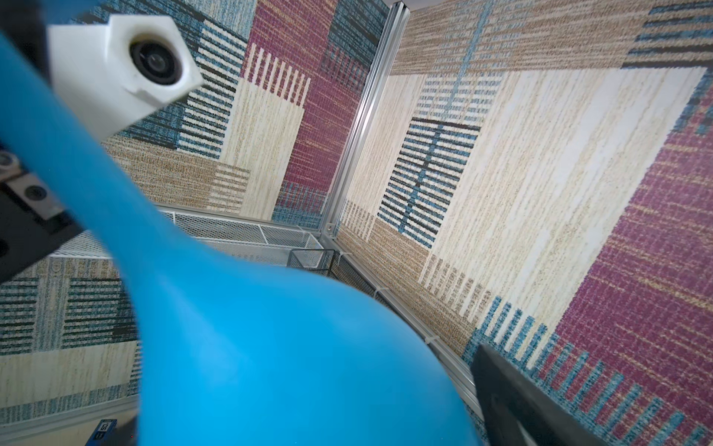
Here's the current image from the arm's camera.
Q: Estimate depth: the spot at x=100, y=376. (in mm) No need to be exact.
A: Close to 526 millimeters.
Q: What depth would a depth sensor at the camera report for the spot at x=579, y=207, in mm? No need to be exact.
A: It's 313 millimeters away.
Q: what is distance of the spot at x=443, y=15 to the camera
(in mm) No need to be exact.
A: I'd say 495 millimeters.
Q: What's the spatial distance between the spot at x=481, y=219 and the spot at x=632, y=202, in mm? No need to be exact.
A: Around 162 millimeters, point to point.
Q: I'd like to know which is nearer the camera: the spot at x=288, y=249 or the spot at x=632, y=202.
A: The closer one is the spot at x=632, y=202.
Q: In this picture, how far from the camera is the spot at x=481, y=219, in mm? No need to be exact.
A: I'd estimate 400 millimeters.
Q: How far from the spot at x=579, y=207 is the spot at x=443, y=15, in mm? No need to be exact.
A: About 419 millimeters apart.
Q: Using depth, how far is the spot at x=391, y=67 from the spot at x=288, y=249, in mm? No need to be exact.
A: ~465 millimeters
